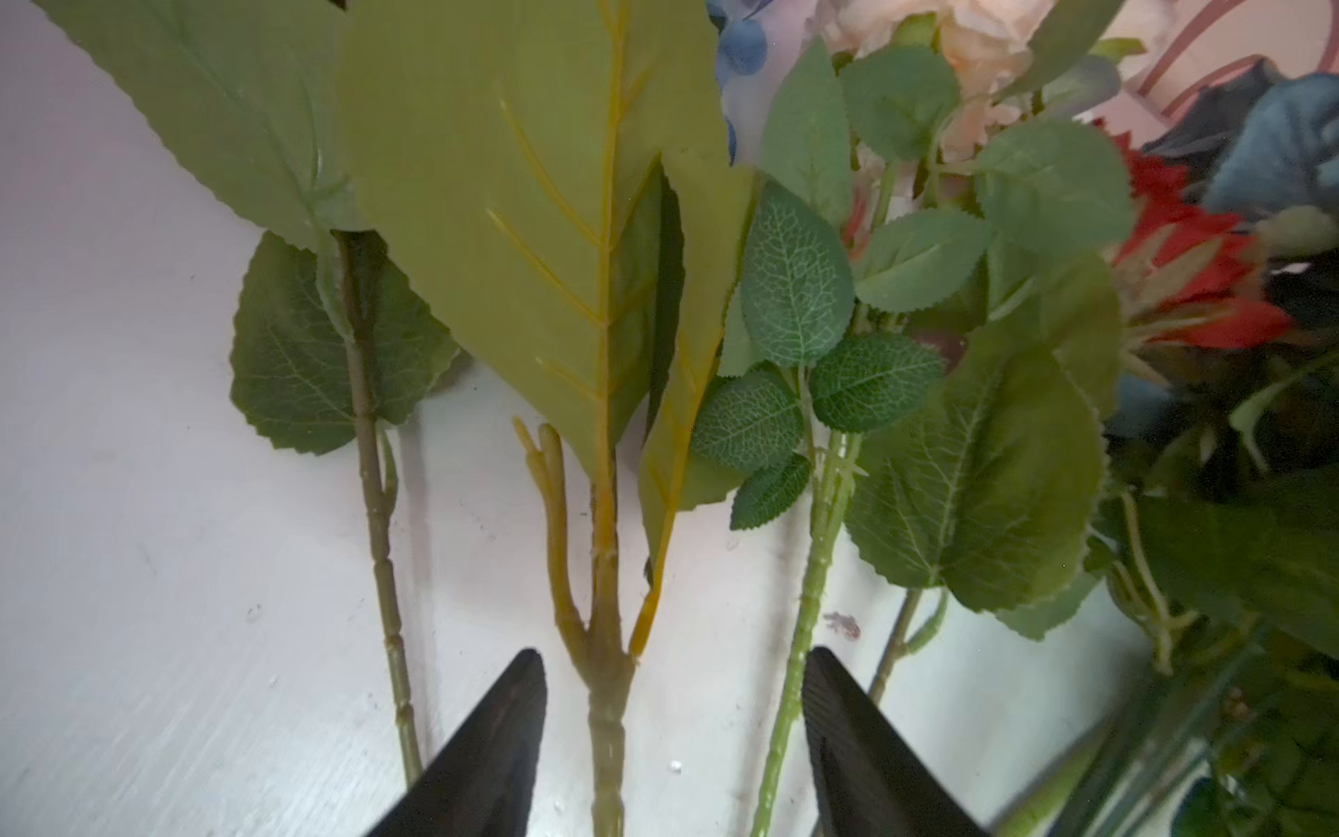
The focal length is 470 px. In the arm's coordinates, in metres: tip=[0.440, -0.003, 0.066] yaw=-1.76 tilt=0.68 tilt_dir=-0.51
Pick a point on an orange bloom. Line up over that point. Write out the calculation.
Orange bloom: at (1189, 290)
Where the gripper would land: (645, 647)
Gap right in the picture: about 0.150 m
Gap up in the picture: about 0.088 m
Picture right, in the arm's axes = (cos(yaw), sin(yaw)) = (cos(-1.76), sin(-1.76)) = (-0.188, -0.982)
Picture up, in the arm's axes = (-sin(yaw), cos(yaw)) = (0.982, -0.188)
Move = gap right * picture right + gap up * picture up = 0.150 * (-0.188, -0.982) + 0.088 * (0.982, -0.188) = (0.058, -0.164) m
Goal = tip + move = (0.440, -0.003) + (0.058, -0.164) = (0.498, -0.167) m
Length of the move = sqrt(0.058^2 + (-0.164)^2) = 0.174 m
Already lined up (within 0.02 m)? 0.174 >= 0.02, so no
